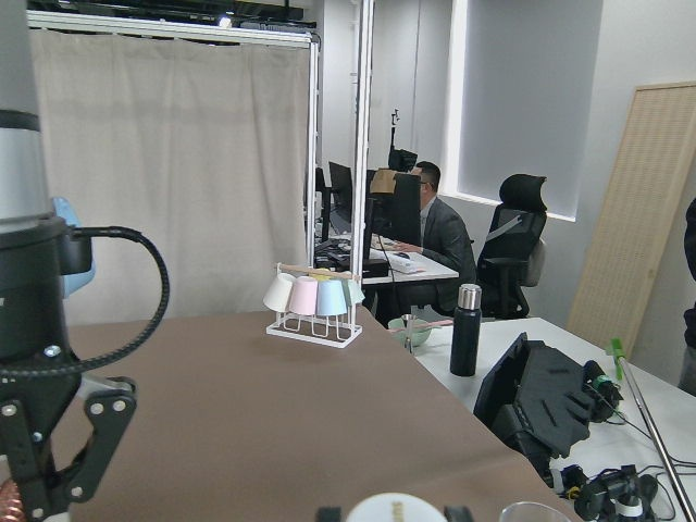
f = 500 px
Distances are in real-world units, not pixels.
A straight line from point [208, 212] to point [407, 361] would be 0.69 metres long.
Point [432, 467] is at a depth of 0.79 metres.
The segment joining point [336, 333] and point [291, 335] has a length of 0.11 metres.
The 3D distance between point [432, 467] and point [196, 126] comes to 1.03 metres.
